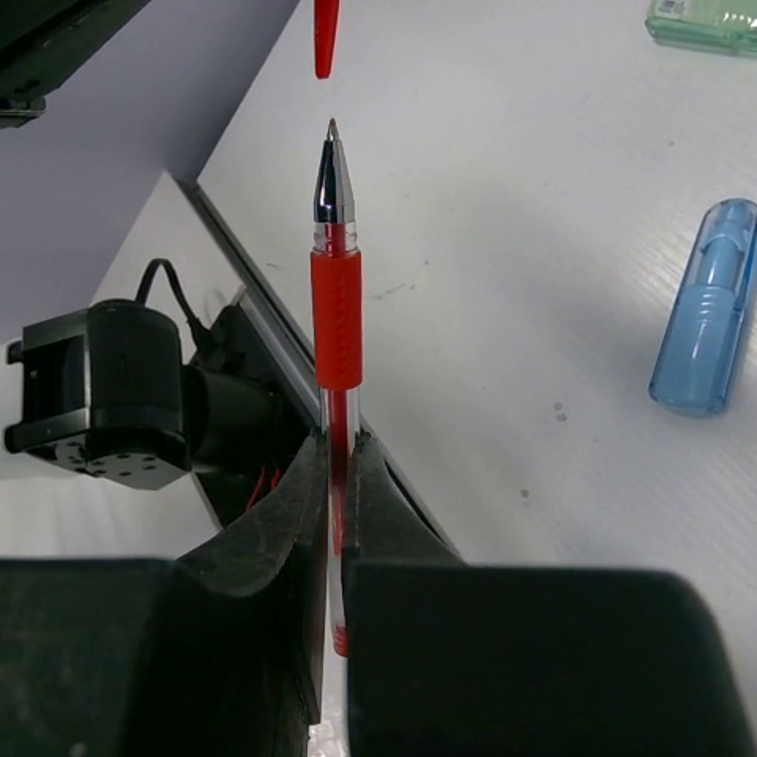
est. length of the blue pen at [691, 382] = 85mm
